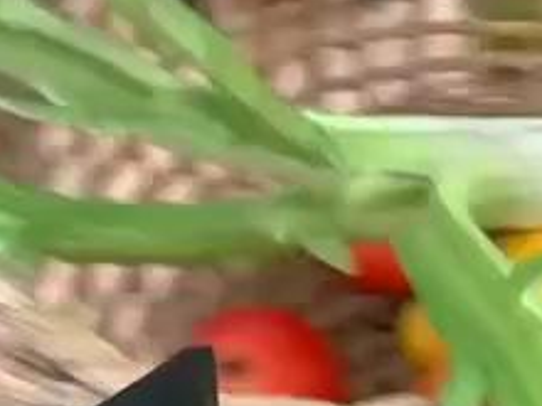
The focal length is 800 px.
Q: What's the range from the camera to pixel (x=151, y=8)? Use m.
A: Somewhere near 0.165 meters.
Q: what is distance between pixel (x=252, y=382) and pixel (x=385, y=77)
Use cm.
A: It comes to 16.7 centimeters.
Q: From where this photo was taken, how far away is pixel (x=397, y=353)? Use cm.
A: Maybe 34.7 centimeters.
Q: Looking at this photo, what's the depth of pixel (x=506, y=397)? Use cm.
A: Somewhere near 12.4 centimeters.
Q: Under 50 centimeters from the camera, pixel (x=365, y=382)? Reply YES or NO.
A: YES
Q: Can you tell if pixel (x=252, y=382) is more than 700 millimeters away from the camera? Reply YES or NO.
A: NO
